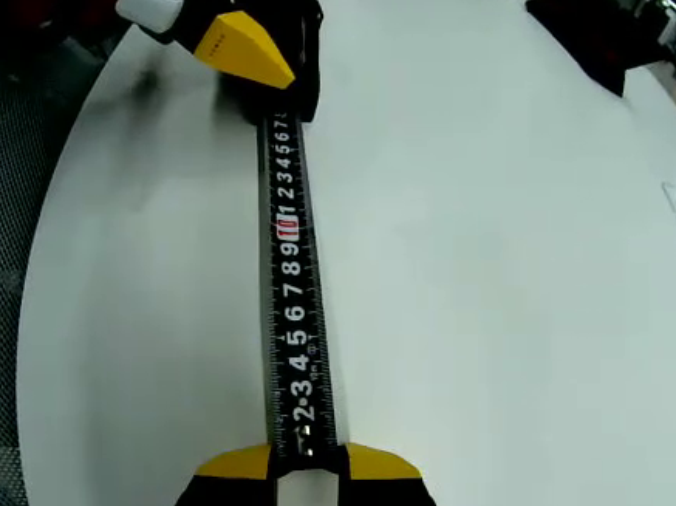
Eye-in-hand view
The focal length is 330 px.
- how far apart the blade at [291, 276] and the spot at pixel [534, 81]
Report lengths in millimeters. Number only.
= 298
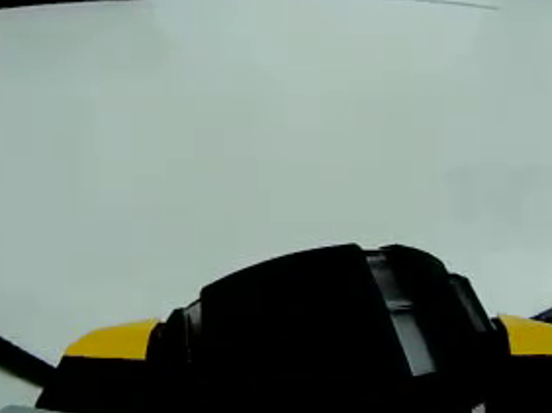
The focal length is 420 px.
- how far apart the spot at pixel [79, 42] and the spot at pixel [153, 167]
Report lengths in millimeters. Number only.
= 188
